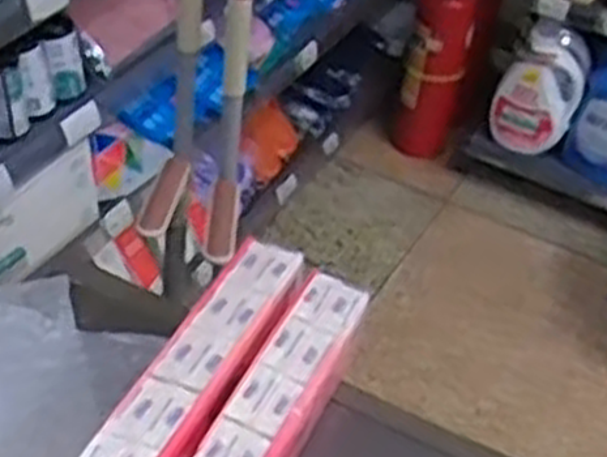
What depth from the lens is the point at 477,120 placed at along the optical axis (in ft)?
8.459

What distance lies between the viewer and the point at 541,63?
247.2cm

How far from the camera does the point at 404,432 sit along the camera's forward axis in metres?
0.772

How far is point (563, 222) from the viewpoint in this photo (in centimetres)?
239.1

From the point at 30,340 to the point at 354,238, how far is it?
5.239 feet

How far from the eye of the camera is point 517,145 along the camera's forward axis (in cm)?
256.0

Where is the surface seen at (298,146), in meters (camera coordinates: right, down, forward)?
(-0.013, -0.182, 2.395)

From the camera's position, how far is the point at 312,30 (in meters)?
2.172

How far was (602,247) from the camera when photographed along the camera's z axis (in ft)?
7.805

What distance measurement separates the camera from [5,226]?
137.9cm

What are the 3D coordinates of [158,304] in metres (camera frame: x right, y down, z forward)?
(-0.117, 0.062, 0.839)

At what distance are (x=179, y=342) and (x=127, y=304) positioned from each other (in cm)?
14.2

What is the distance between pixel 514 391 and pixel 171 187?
115.1 cm

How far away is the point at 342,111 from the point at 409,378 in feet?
2.318

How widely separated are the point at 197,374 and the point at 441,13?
1.993 metres

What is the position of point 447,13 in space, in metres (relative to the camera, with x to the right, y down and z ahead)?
(0.338, -0.504, 2.545)

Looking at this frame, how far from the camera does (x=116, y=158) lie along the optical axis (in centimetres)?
164.3
